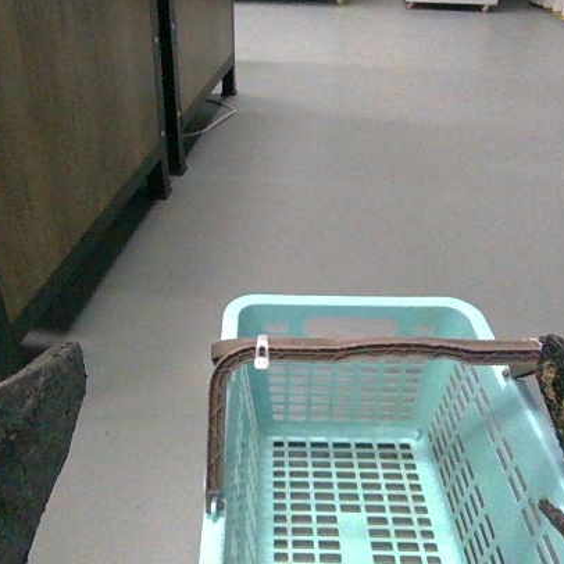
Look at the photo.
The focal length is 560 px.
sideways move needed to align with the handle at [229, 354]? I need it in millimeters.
23 millimeters to the left
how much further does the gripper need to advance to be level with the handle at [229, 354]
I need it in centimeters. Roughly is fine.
23 centimeters
